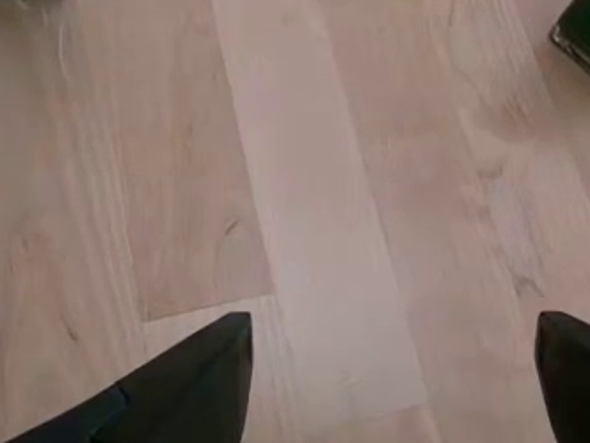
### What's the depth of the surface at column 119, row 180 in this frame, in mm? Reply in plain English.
The surface at column 119, row 180 sits 221 millimetres from the camera.

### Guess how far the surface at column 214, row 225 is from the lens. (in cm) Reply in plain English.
The z-distance from the camera to the surface at column 214, row 225 is 21.8 centimetres.

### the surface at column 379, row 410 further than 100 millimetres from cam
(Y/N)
Y

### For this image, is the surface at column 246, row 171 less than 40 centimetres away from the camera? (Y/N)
Y

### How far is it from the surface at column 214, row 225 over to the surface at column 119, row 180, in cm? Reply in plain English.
In the real scene, the surface at column 214, row 225 and the surface at column 119, row 180 are separated by 3.9 centimetres, point to point.

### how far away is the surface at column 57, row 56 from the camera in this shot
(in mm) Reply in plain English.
The z-distance from the camera to the surface at column 57, row 56 is 235 millimetres.

